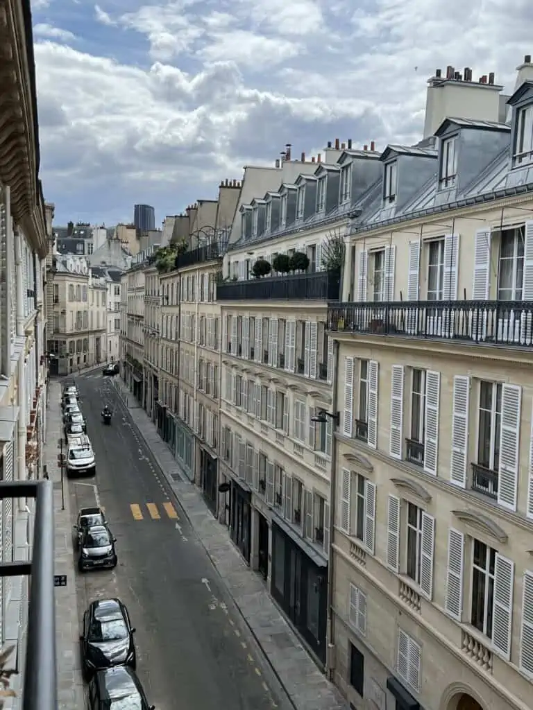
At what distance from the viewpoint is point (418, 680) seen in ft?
56.6

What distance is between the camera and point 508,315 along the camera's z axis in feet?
45.1

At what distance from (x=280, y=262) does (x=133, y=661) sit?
14.9 metres

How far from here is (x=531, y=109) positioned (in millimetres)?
15180

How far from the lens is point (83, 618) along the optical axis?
81.0ft

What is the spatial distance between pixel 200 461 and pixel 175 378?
35.9 feet

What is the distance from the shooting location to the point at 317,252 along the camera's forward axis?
25891 millimetres

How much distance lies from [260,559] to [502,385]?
1937 cm

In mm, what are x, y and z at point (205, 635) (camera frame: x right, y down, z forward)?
(-2216, 10126, 25188)

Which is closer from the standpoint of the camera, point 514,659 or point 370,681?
point 514,659

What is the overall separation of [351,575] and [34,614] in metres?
20.3

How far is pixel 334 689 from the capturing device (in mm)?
21797

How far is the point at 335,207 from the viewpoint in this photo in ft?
85.1

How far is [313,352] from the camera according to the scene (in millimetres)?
24641

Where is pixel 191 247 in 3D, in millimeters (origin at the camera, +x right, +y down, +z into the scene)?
(-5426, -7776, 50312)

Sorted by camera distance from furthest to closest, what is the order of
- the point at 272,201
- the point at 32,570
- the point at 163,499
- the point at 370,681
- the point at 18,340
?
1. the point at 163,499
2. the point at 272,201
3. the point at 370,681
4. the point at 18,340
5. the point at 32,570

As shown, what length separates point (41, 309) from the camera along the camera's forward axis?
43.1m

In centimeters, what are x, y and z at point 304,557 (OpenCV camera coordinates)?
(135, 721, 2488)

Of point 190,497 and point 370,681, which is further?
point 190,497

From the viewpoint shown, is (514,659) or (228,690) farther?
(228,690)

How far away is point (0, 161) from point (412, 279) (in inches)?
443

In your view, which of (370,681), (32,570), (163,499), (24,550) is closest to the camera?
(32,570)

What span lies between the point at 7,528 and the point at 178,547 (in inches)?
925
